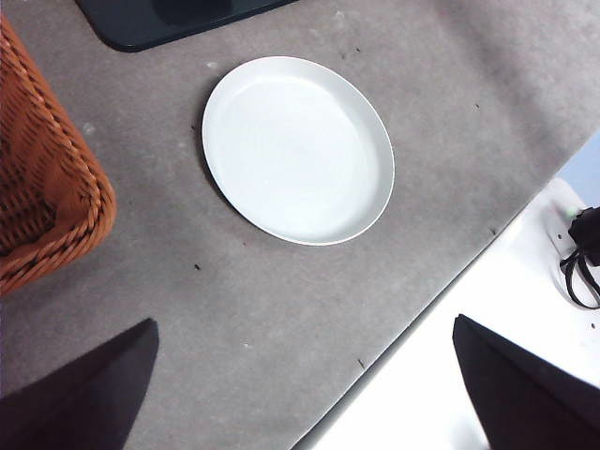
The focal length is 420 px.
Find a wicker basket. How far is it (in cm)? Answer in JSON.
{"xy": [57, 196], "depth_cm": 28.6}
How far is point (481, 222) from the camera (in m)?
0.47
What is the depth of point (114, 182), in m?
0.33
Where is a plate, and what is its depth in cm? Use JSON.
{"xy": [296, 144], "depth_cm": 40.1}
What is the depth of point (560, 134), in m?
0.57
